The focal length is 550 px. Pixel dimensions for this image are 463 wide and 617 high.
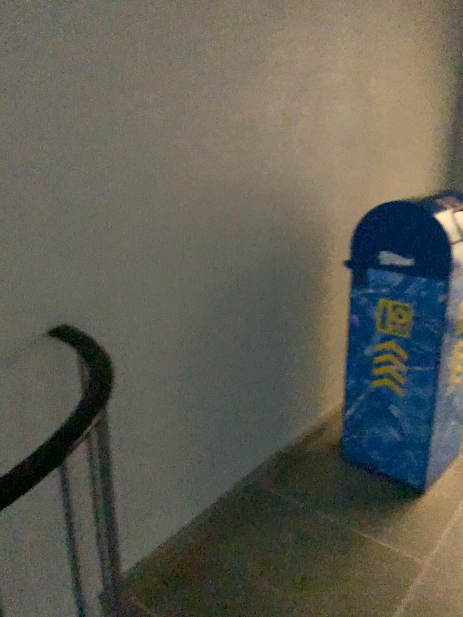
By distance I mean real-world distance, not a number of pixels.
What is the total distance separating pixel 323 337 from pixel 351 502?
678 mm

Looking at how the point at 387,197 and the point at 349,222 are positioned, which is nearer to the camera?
the point at 349,222

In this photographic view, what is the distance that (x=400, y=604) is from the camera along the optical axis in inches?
63.7

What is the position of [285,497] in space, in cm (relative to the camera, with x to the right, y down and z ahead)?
(20, 72, 208)

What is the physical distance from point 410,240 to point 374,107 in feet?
2.34

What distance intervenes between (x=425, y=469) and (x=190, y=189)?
1.37 meters

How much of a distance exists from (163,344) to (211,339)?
22 centimetres

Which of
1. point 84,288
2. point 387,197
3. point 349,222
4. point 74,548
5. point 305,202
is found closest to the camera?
point 84,288

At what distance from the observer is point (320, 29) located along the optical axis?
1867 mm

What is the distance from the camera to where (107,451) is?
3.54ft

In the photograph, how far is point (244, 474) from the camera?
6.83 feet

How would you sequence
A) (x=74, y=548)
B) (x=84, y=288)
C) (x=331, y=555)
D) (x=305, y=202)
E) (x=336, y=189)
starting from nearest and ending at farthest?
(x=84, y=288)
(x=74, y=548)
(x=331, y=555)
(x=305, y=202)
(x=336, y=189)

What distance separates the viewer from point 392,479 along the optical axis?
2174 millimetres

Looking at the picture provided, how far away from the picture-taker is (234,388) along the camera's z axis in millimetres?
1919

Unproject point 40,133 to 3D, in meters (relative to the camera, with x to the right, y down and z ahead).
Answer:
(-0.40, -0.37, 1.16)

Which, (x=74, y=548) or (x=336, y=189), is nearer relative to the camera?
(x=74, y=548)

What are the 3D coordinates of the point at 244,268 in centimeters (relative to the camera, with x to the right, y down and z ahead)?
(4, -13, 182)

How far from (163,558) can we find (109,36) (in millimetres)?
1512

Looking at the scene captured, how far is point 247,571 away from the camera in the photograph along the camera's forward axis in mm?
1745

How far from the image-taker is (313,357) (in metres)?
2.32

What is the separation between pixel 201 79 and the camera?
149cm

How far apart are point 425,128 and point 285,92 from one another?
126 cm

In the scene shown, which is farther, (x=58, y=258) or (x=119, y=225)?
(x=119, y=225)
